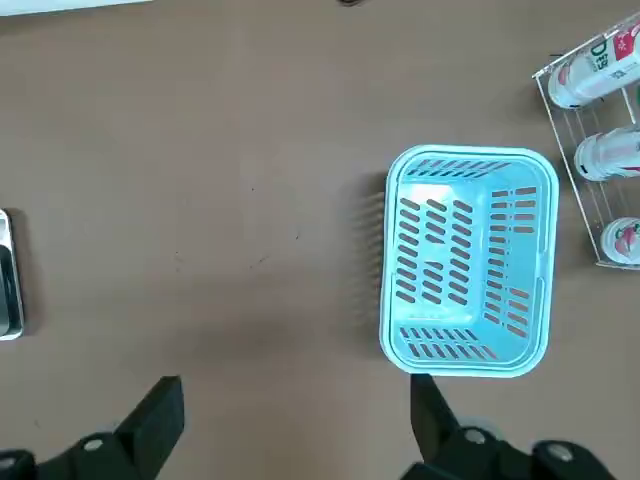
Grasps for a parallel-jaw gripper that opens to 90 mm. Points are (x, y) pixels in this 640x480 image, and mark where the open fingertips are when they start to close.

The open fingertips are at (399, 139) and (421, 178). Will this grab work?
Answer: Yes

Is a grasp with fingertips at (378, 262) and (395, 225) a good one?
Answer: No

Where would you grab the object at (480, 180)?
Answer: [[371, 257], [400, 258]]

